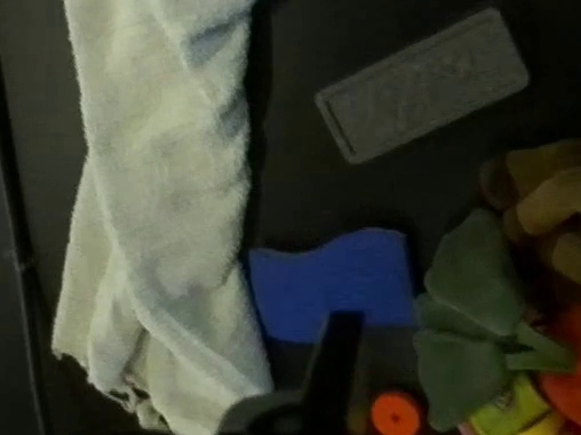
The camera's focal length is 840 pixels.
Input: What is the depth value of point [124, 144] in m? Reply in plain English.
Output: Looks like 0.57 metres.
Input: How far off is point [335, 32] from point [479, 314] in m? Reply in plain English.
Output: roughly 0.19 metres
Input: Point [58, 399] closer than point [335, 32]? Answer yes or no.
Output: no
Input: Report the depth value at point [101, 324]. Give it in m. Reply in plain English.
Output: I'd say 0.62 metres.
Input: distance from camera to point [299, 46] in m? Reply in plain English.
Output: The depth is 0.53 metres.
Input: How long would a straight line from point [101, 324] to point [520, 408] be in m? Reply in plain English.
Output: roughly 0.30 metres
